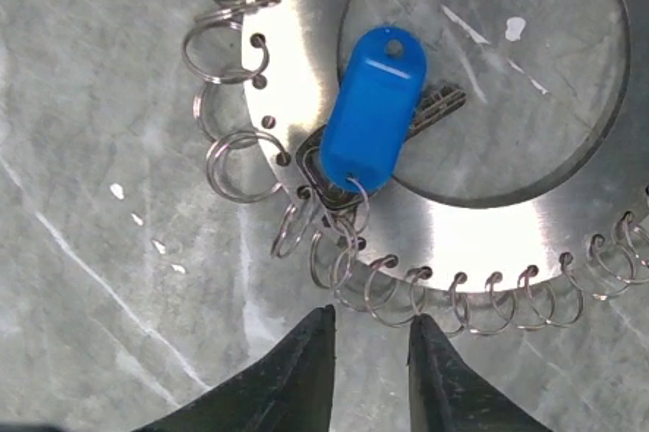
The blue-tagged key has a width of 2.2 centimeters.
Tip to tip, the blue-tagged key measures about 4.8 centimeters.
